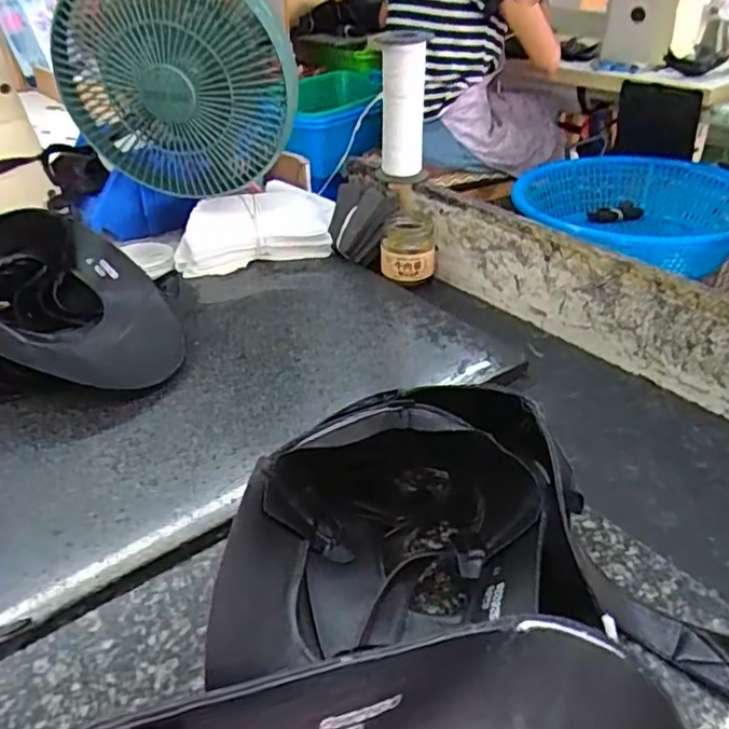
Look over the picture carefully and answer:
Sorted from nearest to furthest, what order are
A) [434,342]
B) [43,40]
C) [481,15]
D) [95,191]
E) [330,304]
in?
[434,342] < [330,304] < [95,191] < [481,15] < [43,40]

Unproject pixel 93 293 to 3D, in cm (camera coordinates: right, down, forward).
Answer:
(-26.1, -6.8, 60.0)

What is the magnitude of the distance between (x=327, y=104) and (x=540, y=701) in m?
2.298

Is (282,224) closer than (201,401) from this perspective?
No

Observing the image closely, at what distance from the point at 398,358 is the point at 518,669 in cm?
40.2

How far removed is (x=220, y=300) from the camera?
28.78 inches

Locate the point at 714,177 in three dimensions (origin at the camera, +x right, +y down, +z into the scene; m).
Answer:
(0.911, -0.487, 1.626)

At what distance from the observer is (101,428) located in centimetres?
49.1

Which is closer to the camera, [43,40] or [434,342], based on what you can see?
[434,342]

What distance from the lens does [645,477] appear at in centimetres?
45.8

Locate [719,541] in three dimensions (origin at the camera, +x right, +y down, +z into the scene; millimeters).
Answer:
(232, 116, 408)

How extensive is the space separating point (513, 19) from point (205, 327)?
5.032 ft

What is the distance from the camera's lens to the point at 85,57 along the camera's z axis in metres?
0.672

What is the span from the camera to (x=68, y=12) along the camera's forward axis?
60.9 cm

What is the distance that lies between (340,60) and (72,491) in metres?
2.256

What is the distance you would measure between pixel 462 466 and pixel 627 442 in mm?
202

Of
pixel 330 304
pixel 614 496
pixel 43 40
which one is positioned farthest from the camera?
pixel 43 40

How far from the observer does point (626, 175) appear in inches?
66.21

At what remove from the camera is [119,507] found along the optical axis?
422 millimetres

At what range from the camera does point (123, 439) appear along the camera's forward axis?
0.480 m

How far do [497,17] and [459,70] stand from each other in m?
0.150

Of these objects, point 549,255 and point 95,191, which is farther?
point 95,191

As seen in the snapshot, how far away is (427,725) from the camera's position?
6.48 inches
